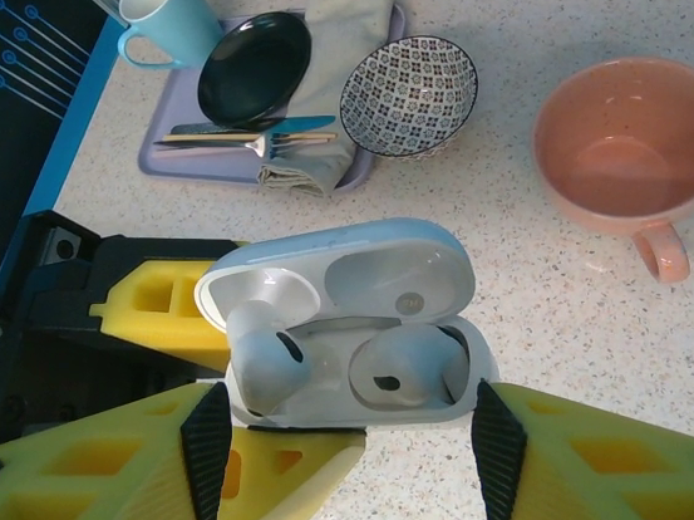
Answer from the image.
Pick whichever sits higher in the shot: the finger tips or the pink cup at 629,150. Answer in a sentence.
The pink cup at 629,150 is higher in the shot.

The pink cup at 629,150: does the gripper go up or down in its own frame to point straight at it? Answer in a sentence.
You'd move down.

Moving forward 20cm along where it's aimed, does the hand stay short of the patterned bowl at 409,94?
yes

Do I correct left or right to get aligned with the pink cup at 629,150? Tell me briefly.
Hmm, right.

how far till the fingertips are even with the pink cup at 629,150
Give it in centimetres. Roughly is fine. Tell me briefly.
Estimated 29cm.

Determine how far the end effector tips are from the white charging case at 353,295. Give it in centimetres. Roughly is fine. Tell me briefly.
My estimate: 2cm.

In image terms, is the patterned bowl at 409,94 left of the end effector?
no

